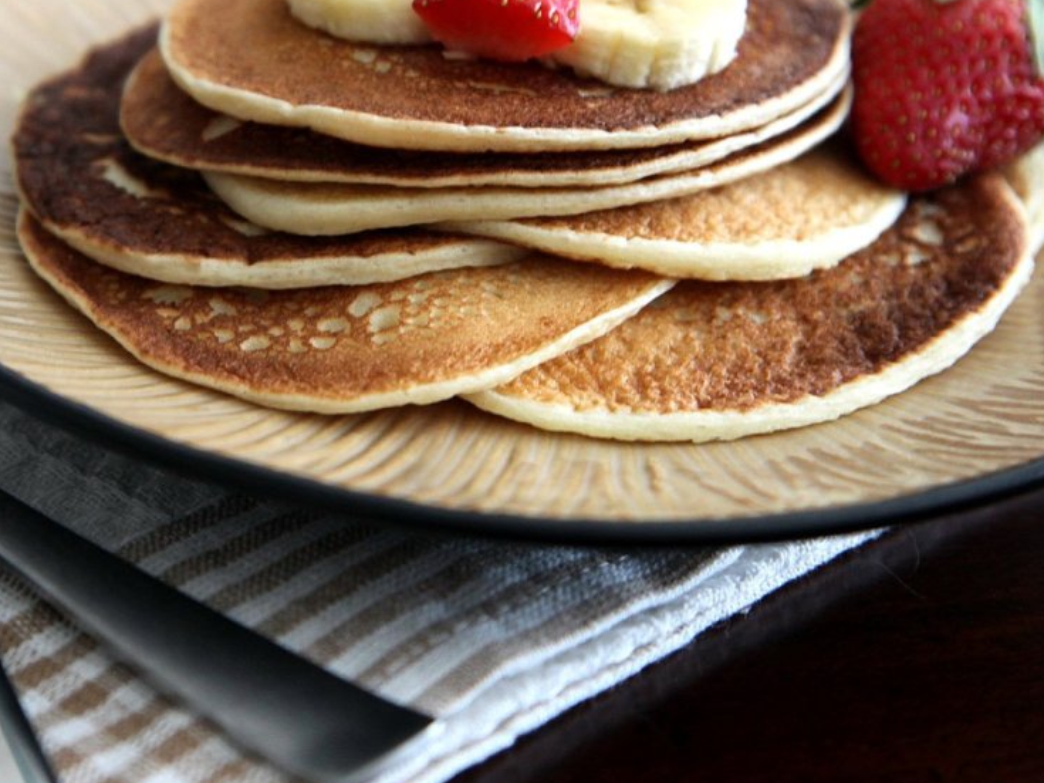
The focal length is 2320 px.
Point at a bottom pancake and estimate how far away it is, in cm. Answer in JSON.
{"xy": [350, 326], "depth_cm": 31.9}
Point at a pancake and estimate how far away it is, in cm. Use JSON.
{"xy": [412, 169], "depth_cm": 32.4}
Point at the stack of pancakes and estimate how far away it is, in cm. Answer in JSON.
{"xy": [507, 220], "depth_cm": 32.4}
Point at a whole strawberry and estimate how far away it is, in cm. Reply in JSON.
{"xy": [953, 78], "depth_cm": 35.4}
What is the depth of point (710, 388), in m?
0.31
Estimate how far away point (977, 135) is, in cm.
35.4
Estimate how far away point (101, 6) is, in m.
0.42
